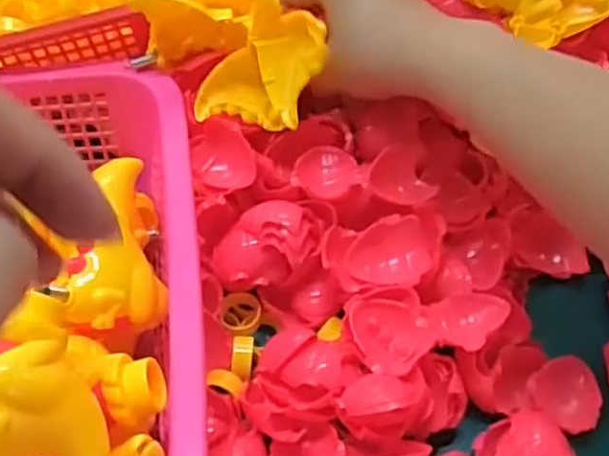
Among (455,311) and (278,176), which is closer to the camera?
(455,311)

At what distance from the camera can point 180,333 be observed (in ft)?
1.078

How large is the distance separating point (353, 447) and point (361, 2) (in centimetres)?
24.4

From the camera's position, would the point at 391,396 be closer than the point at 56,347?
No

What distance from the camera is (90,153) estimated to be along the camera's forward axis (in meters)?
0.471

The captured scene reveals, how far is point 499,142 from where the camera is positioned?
0.342 meters

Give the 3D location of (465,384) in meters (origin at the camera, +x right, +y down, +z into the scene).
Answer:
(0.086, 0.084, 0.380)

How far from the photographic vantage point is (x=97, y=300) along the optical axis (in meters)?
0.324

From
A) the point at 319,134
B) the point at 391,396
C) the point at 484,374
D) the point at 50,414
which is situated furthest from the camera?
the point at 319,134

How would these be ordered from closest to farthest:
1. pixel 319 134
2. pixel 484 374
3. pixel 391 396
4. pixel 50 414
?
pixel 50 414 → pixel 391 396 → pixel 484 374 → pixel 319 134

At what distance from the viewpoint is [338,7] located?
0.410 meters

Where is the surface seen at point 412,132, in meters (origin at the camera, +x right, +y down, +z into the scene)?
(0.065, -0.057, 0.430)

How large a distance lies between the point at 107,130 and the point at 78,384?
23.2 cm

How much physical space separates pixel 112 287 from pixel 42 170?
0.197m

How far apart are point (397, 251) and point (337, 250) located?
0.109 ft

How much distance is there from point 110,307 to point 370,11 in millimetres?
215

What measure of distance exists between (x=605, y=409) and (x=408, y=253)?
0.137 meters

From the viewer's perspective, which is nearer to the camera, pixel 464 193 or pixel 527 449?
pixel 527 449

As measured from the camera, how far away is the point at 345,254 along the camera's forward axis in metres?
0.397

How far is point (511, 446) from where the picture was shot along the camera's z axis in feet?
1.193

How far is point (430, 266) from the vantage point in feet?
1.273

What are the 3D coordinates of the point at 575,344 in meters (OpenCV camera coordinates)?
(0.169, 0.073, 0.447)

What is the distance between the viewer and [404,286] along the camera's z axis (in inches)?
15.23
